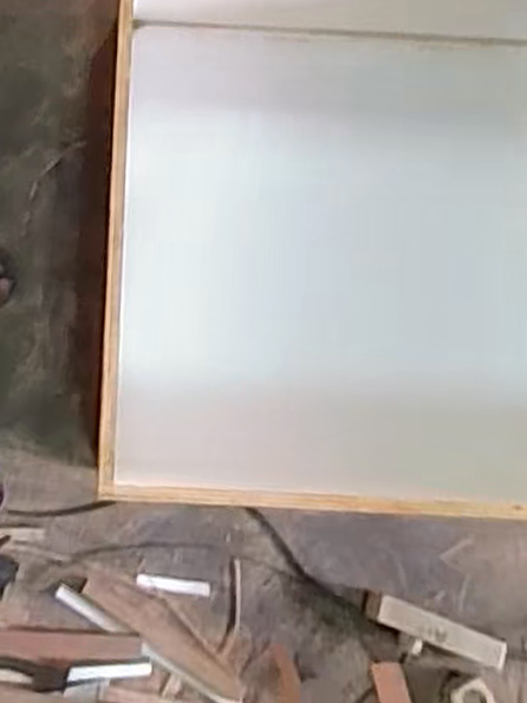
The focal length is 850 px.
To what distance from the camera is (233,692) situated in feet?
4.697

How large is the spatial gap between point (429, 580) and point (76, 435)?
60.2 centimetres

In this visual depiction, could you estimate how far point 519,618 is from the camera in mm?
1516

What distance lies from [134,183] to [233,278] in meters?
0.237

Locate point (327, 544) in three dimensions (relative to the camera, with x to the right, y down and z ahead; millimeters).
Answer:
(89, 296, 1487)

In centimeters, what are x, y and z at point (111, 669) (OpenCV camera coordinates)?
(-24.5, 47.8, 140.1)

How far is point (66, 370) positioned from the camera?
1415 mm

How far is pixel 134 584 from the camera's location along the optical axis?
4.681 feet

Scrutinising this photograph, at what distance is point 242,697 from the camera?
1433 millimetres

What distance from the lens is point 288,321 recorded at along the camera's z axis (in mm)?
1465

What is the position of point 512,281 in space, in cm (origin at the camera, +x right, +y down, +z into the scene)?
(36.2, -11.5, 136.4)

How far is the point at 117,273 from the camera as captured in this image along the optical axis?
107.9 centimetres

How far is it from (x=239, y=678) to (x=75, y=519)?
343 millimetres

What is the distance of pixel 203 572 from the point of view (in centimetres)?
145.2

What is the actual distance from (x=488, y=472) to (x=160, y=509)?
50.3 cm

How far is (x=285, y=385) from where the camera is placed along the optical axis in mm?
1450

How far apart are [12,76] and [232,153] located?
1.371ft

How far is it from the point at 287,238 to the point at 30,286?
17.52 inches
